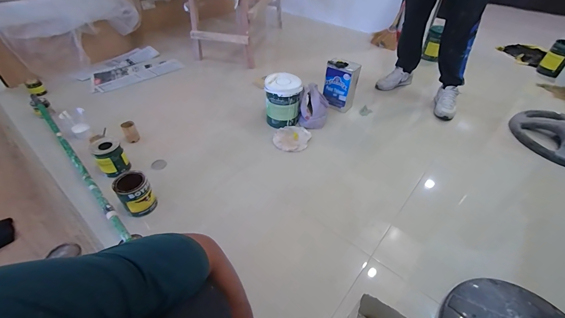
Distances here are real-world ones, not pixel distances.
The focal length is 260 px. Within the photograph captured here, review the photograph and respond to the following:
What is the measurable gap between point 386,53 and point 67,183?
227.8 cm

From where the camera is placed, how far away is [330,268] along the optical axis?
81.1cm

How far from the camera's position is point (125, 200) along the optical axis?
86.8cm

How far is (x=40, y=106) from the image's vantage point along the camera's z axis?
4.337 ft

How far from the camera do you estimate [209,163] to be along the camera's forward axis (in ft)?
3.848

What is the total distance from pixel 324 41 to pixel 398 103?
996 mm

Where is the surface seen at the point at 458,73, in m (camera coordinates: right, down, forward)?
(0.920, -0.451, 1.380)

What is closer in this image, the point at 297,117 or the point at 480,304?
the point at 480,304

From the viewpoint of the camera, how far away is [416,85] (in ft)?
5.350

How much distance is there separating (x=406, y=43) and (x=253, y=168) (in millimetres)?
1144

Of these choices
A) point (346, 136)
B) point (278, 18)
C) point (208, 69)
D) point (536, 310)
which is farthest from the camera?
point (278, 18)

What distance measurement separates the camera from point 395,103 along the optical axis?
66.90 inches

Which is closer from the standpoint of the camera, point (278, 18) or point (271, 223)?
point (271, 223)

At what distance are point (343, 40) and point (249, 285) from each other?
6.951ft

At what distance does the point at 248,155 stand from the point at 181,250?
2.873 ft

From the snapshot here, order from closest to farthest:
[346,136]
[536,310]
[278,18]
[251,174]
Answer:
[536,310] < [251,174] < [346,136] < [278,18]

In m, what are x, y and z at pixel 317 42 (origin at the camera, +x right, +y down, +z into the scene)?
(0.313, -1.042, 2.351)

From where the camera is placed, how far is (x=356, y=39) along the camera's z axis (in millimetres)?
2211

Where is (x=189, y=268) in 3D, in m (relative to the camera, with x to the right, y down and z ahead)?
(-0.119, 0.140, 0.337)

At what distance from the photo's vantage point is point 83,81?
1624 millimetres

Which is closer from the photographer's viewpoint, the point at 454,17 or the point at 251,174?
the point at 251,174

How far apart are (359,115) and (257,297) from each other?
41.05 inches

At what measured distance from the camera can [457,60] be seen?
1.352 meters
